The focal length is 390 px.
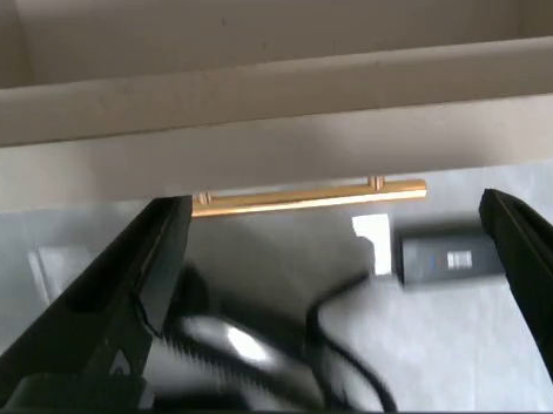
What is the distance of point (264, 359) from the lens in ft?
1.571

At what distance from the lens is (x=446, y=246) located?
60.5 centimetres

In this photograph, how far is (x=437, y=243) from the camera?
0.603 meters

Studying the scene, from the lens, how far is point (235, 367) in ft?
1.541

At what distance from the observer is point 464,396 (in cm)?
74.4

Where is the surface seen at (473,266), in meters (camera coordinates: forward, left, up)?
(0.629, -0.338, -0.103)

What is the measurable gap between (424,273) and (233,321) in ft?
1.133

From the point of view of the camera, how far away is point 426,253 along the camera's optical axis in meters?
0.614

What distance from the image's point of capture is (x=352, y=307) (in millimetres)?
648

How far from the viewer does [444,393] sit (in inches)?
29.15

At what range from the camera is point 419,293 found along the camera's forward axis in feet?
2.180

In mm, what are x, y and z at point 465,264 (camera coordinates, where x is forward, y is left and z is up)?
(625, -321, -98)

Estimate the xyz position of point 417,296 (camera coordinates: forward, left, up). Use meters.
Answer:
(0.666, -0.253, -0.159)
